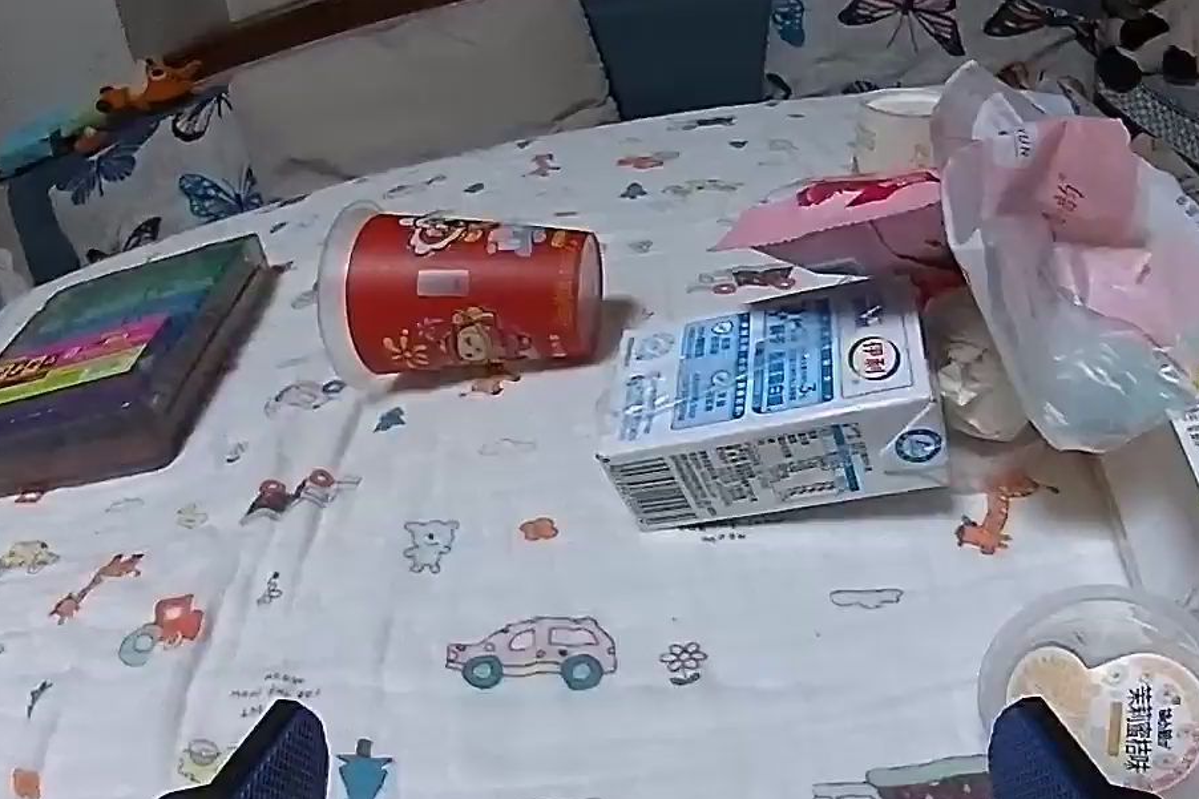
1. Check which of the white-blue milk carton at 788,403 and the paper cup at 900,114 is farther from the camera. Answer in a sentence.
The paper cup is farther.
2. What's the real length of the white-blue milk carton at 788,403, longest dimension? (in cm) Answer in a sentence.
It measures roughly 10.2cm.
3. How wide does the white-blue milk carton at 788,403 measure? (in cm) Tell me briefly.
Best guess: 7.1cm.
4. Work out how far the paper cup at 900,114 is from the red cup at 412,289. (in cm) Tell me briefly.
Around 24.1cm, point to point.
